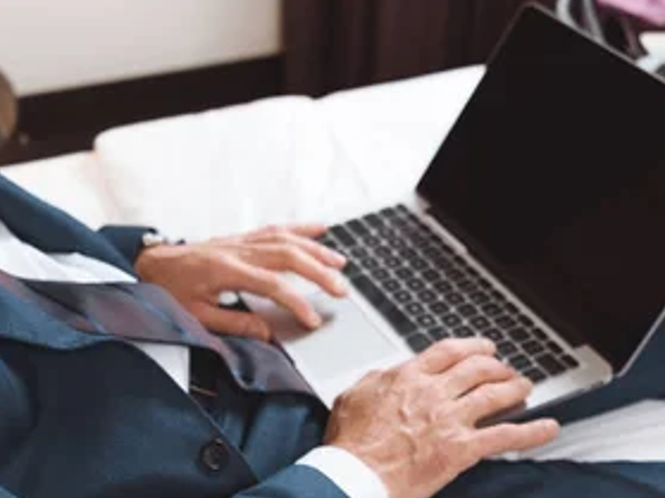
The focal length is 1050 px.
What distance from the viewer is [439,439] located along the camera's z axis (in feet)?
3.21

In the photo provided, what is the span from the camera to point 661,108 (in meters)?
1.12

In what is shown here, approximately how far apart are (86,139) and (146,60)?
9.3 inches

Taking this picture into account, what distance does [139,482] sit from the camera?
0.89 meters

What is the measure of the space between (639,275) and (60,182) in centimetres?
81

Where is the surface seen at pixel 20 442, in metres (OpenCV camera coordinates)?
(-0.26, 0.16, 0.86)

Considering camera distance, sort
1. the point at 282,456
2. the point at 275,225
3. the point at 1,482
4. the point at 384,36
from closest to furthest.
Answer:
the point at 1,482 < the point at 282,456 < the point at 275,225 < the point at 384,36

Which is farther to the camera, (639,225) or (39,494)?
(639,225)

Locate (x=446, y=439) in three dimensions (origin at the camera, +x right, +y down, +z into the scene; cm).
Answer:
(10, 17, 98)

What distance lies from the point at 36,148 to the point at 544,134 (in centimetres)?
144

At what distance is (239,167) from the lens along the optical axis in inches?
59.2

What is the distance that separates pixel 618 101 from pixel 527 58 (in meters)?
0.13

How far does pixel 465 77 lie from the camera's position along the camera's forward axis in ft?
5.71

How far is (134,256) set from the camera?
1233 millimetres

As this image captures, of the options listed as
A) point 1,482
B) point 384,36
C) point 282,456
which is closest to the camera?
point 1,482

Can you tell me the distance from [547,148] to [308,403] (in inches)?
15.9

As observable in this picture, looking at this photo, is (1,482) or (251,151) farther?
(251,151)

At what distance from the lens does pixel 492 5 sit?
7.92 ft

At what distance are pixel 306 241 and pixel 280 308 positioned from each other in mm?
82

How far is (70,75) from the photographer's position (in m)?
2.40

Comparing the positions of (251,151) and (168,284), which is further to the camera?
(251,151)

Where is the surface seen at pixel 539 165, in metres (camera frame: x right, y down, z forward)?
(0.23, -0.09, 1.22)

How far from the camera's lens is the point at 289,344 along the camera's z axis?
1.17 metres
